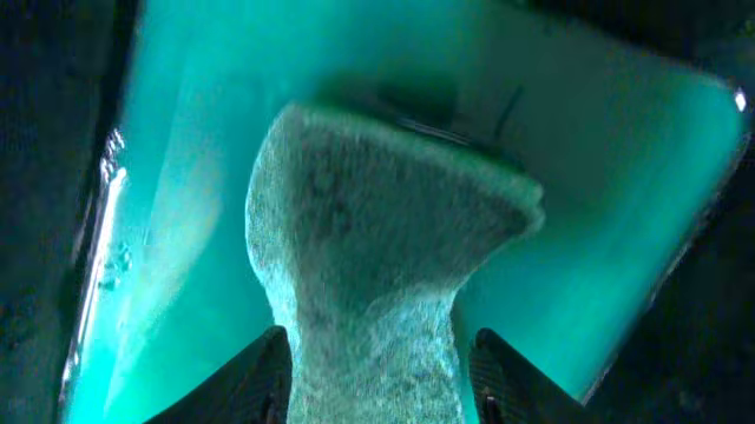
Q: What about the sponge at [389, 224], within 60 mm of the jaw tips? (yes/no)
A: yes
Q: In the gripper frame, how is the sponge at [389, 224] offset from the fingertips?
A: right by 3 mm, up by 29 mm, forward by 11 mm
